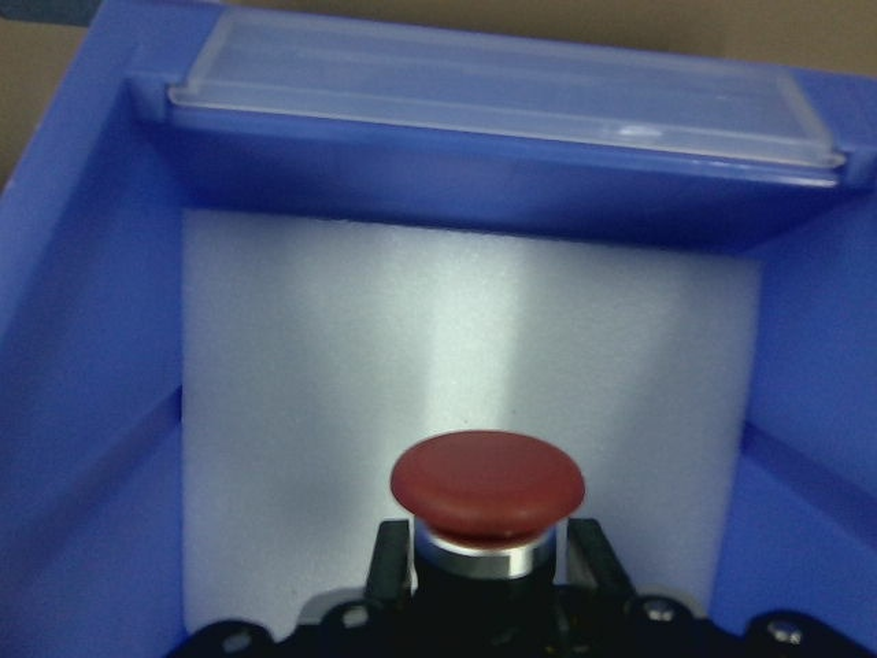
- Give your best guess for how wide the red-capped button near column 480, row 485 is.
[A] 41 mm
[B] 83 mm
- A
